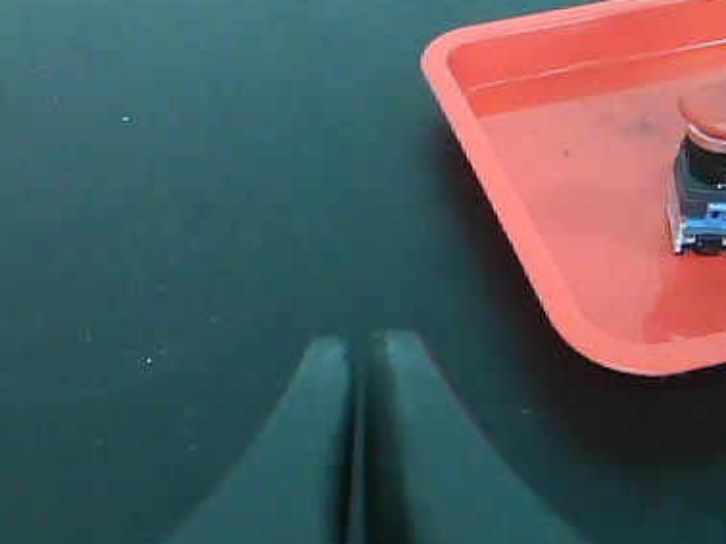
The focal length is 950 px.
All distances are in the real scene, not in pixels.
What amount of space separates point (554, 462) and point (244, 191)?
216 mm

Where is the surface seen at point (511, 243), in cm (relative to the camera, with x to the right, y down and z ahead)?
(6.4, -1.2, 40.6)

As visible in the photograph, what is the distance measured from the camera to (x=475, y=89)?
53.6 cm

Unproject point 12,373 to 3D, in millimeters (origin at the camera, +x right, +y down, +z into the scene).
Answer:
(-151, 43, 418)

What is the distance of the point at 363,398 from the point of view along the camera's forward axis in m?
0.103

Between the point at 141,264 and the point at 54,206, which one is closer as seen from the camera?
the point at 141,264

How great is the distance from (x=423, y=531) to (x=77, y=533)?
1.035 ft

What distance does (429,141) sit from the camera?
20.14 inches

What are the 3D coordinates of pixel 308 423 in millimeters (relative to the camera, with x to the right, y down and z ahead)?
(-5, 15, 94)

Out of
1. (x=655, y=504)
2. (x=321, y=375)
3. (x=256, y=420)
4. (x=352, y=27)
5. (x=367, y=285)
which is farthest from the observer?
(x=352, y=27)

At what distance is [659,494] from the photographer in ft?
1.167

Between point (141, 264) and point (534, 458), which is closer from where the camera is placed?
point (534, 458)

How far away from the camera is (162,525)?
0.364 meters

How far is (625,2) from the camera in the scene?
54.1 centimetres

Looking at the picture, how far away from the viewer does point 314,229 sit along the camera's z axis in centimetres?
46.9

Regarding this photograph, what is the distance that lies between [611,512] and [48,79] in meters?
0.423

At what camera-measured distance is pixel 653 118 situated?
0.508m

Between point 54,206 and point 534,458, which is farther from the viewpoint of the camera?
point 54,206

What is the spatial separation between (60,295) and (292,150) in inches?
5.70

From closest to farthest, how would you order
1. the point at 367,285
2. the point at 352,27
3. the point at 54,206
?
the point at 367,285 → the point at 54,206 → the point at 352,27

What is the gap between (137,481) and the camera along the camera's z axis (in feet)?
1.236

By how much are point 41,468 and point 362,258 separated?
6.49 inches
